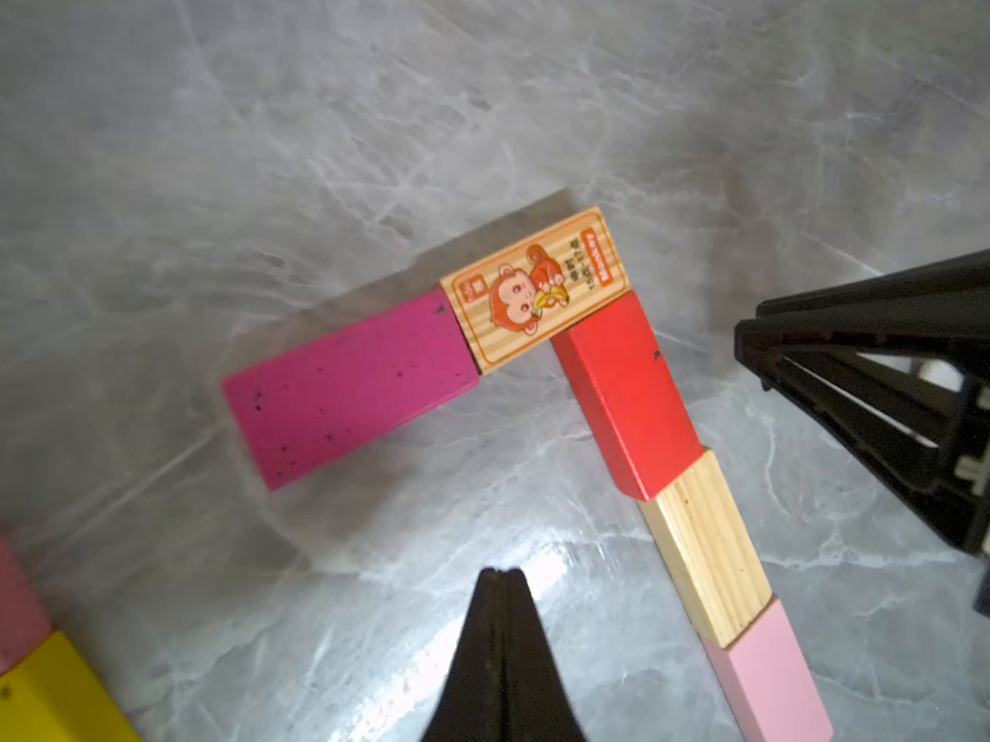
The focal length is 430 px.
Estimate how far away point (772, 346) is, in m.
0.147
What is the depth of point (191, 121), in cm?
11.7
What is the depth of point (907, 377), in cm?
14.3
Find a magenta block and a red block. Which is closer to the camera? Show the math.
Magenta block: pixel (351, 387), depth ≈ 11.4 cm
Red block: pixel (626, 396), depth ≈ 14.3 cm
Comparison: 11.4 < 14.3
Closer: magenta block
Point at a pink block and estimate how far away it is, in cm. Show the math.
Position in the image: (768, 671)
Edges: (729, 701), (808, 668)
Size in pixels = √((808 - 729)² + (701 - 668)²) = 86 px
Actual size ≈ 3.3 cm
Distance from the camera = focal length · actual size / size in pixels = 430 · 3.3 / 86 = 16.5 cm
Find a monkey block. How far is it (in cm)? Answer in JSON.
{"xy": [536, 290], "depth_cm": 13.4}
